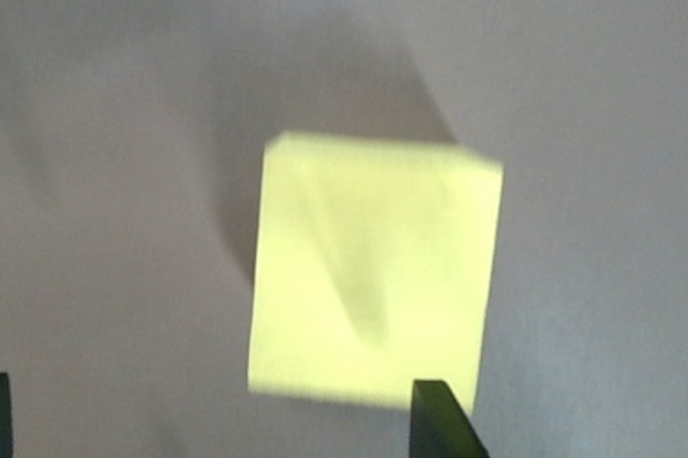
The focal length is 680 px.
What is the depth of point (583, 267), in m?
0.227
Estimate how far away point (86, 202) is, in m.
0.245
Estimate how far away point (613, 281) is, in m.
0.226
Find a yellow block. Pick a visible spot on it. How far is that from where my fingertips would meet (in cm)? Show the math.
Where the fingertips would meet: pixel (212, 413), depth ≈ 16.4 cm
Yellow block: pixel (376, 236), depth ≈ 17.4 cm
Forward = object depth − fingertip depth = 17.4 − 16.4 = 1.0 cm
Right of the fingertips ≈ 4.1 cm
Down from the fingertips ≈ -4.2 cm
Total distance = √(forward² + right² + down²) = √(1.0² + 4.1² + (-4.2)²) = 6.0 cm
